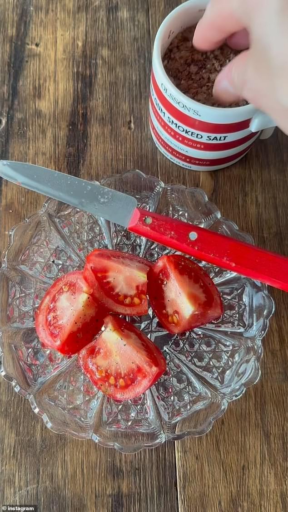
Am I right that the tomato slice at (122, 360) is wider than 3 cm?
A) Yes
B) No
A
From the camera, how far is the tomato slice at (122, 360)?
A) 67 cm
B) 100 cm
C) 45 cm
C
